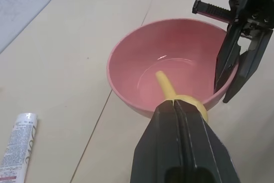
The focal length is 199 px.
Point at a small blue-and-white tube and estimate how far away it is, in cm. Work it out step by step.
Pixel: (15, 155)
Endpoints: (4, 154), (29, 159)
Size in the image = sqrt((29 - 4)**2 + (159 - 154)**2) = 25 px
Real size ~ 4.1 cm
Depth = focal length * real size / size in the image = 199 * 4.1 / 25 = 32.6 cm
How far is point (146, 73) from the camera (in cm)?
23.9
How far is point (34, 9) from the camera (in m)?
0.626
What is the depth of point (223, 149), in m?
0.063
